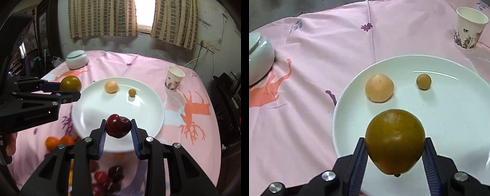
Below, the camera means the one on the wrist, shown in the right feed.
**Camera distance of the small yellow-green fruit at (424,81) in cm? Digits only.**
28.2

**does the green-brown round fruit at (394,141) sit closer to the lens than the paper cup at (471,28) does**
Yes.

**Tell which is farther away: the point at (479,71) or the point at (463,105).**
point at (479,71)

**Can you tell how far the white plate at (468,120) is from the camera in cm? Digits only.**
24.9

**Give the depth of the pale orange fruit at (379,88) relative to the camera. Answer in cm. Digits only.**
27.1

